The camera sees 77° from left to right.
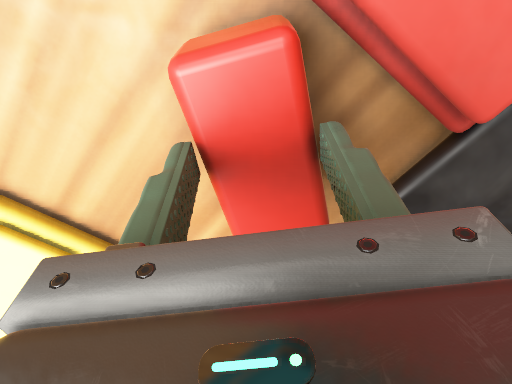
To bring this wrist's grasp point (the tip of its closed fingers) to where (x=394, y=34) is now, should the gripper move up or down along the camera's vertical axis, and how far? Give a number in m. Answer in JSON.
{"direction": "up", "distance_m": 0.054}

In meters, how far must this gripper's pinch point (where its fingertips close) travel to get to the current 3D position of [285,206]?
0.04

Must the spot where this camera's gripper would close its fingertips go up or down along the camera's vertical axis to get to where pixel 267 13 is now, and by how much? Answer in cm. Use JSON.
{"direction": "up", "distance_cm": 7.7}

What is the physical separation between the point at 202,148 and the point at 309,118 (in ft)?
0.18

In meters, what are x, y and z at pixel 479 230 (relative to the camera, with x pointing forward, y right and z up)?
(0.070, 0.048, -0.008)

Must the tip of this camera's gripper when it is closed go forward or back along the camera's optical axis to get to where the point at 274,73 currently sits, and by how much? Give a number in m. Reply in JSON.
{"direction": "back", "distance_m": 0.026}

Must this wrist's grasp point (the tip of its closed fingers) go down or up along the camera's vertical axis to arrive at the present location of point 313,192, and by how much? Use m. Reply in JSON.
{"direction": "down", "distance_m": 0.022}

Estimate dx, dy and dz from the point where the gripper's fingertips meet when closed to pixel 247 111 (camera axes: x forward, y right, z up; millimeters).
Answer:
(-16, -5, 15)

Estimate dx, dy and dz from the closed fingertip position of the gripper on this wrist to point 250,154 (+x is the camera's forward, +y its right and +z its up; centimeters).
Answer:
(-0.3, -0.3, -0.3)

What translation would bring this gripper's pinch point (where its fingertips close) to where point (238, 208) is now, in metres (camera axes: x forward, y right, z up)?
(0.016, -0.010, -0.031)

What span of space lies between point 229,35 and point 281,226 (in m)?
0.10

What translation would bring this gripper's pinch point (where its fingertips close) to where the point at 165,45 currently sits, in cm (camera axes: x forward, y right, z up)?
(2.3, -5.3, 6.3)

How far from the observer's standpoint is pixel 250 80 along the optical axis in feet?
0.45

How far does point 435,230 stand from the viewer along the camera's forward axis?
2.81 inches

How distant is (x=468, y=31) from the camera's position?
15.1 cm

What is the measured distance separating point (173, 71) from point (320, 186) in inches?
3.66

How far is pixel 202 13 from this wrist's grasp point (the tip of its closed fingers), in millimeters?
84

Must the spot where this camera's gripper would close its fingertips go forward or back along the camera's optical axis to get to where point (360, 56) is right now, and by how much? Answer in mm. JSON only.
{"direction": "forward", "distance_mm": 29}

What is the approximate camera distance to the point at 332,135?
0.14m

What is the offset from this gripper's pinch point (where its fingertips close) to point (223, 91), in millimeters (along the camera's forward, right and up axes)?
(-22, -15, 23)
